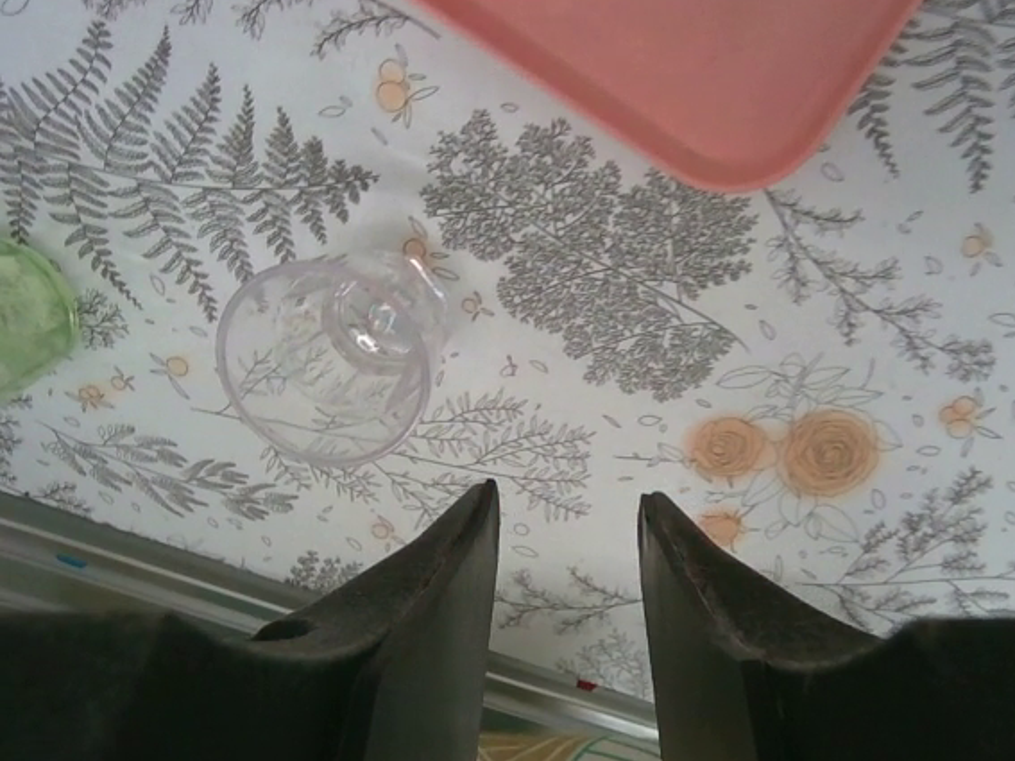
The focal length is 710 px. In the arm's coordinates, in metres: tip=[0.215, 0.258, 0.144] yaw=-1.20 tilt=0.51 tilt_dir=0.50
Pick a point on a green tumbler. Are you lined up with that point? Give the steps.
Green tumbler: pixel (38, 299)
Where the gripper would land: (598, 342)
Error right in the picture ≈ -0.209 m
Error up in the picture ≈ 0.018 m
Picture right, in the arm's axes = (cos(yaw), sin(yaw)) = (cos(-1.20), sin(-1.20)) = (0.362, -0.932)
Picture up, in the arm's axes = (-sin(yaw), cos(yaw)) = (0.932, 0.362)
Move = error right × picture right + error up × picture up = -0.209 × (0.362, -0.932) + 0.018 × (0.932, 0.362) = (-0.059, 0.201) m
Goal = tip + move = (0.215, 0.258) + (-0.059, 0.201) = (0.156, 0.459) m
Distance to move = √((-0.059)² + 0.201²) = 0.209 m
Lined up (within 0.02 m)? 0.209 ≥ 0.02, so no
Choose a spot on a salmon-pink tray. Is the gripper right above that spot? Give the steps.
Salmon-pink tray: pixel (725, 81)
Where the gripper would land: (598, 342)
Error right in the picture ≈ 0.041 m
Error up in the picture ≈ 0.091 m
Picture right, in the arm's axes = (cos(yaw), sin(yaw)) = (cos(-1.20), sin(-1.20)) = (0.362, -0.932)
Picture up, in the arm's axes = (-sin(yaw), cos(yaw)) = (0.932, 0.362)
Move = error right × picture right + error up × picture up = 0.041 × (0.362, -0.932) + 0.091 × (0.932, 0.362) = (0.100, -0.005) m
Goal = tip + move = (0.215, 0.258) + (0.100, -0.005) = (0.315, 0.253) m
Distance to move = √(0.100² + (-0.005)²) = 0.100 m
Lined up (within 0.02 m)? 0.100 ≥ 0.02, so no
